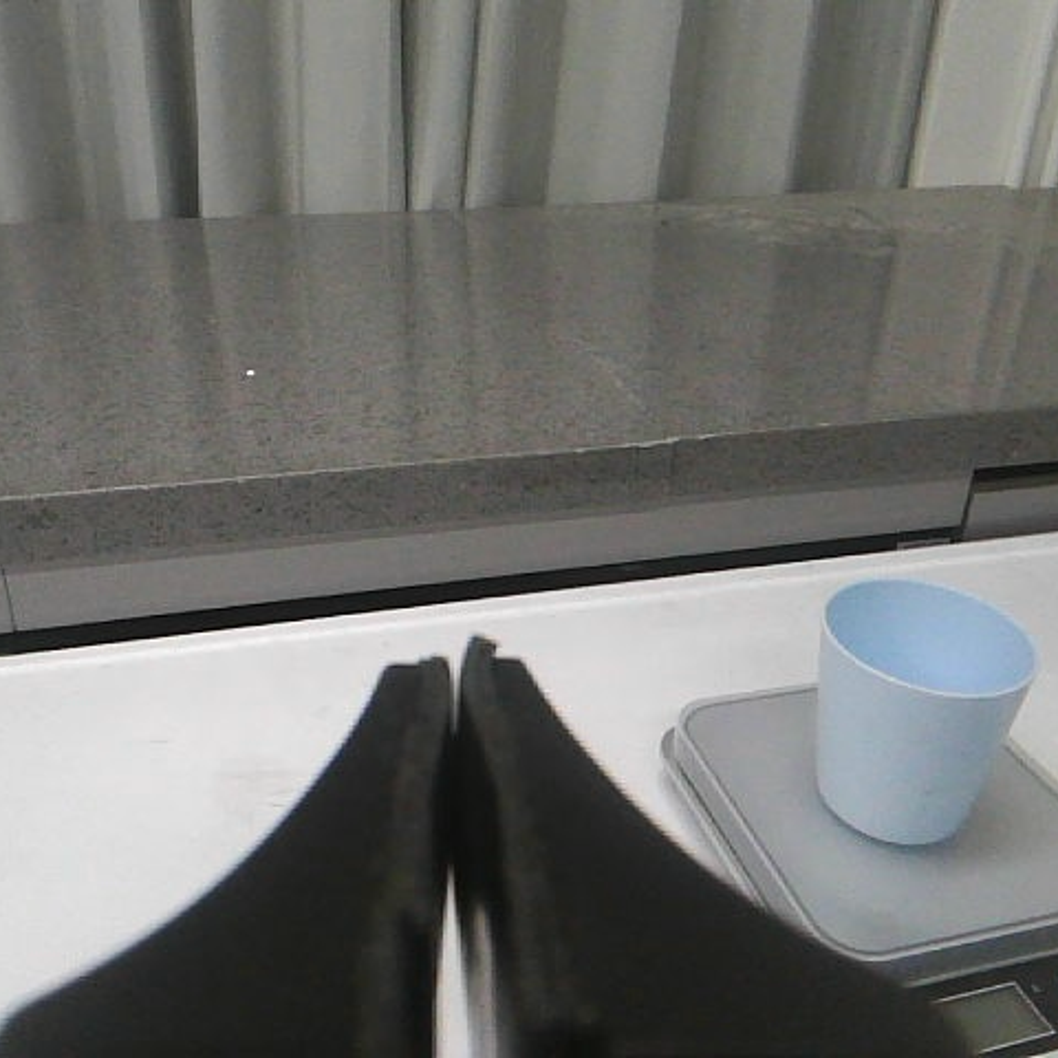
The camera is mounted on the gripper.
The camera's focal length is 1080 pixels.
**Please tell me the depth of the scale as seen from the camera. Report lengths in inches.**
I'd estimate 15.4 in.

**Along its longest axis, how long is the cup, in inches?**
Roughly 3.9 in at its longest.

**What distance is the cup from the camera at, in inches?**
About 15.1 in.

